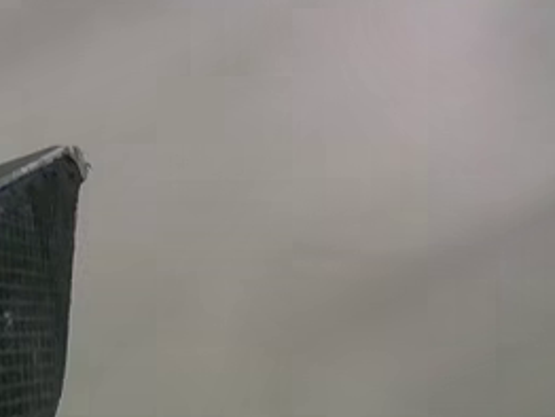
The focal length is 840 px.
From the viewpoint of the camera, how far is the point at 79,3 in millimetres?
287

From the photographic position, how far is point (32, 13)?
28.8 centimetres

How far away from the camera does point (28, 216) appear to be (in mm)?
88

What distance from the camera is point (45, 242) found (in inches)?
3.64

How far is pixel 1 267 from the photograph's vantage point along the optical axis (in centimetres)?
8.0

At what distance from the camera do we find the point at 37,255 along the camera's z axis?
0.090 metres
